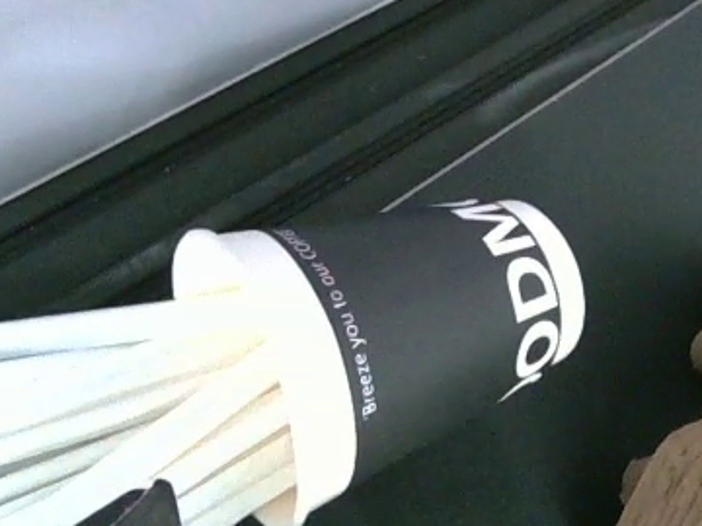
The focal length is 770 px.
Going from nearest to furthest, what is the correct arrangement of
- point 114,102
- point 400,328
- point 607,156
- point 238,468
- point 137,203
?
point 400,328 < point 238,468 < point 114,102 < point 137,203 < point 607,156

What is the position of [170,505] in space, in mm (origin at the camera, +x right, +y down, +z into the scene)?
(-22, 29, 95)

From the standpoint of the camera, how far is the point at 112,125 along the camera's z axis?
28.3 centimetres

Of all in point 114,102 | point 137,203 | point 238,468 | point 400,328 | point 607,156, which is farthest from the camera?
point 607,156

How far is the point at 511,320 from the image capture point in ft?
0.740

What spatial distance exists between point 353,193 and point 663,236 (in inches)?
5.70

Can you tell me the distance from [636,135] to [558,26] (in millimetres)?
61

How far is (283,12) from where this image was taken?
0.282 metres

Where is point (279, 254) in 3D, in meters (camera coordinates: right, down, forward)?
(-0.018, -0.002, 0.203)

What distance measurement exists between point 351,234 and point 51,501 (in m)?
0.112

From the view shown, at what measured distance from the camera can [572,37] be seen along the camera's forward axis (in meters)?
0.338

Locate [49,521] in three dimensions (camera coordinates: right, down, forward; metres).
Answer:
(-0.083, 0.072, 0.221)

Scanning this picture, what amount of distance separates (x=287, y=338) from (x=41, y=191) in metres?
0.146

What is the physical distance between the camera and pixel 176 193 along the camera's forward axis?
30.0 cm

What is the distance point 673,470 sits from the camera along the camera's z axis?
255 mm

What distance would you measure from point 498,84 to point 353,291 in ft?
0.532

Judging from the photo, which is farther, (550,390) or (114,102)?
(550,390)

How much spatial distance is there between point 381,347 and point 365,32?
0.180 meters

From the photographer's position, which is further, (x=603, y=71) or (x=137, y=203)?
(x=603, y=71)

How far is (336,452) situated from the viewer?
197 millimetres

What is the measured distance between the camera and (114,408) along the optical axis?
0.233 meters

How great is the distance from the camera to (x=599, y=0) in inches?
13.67

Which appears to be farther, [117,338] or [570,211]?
[570,211]
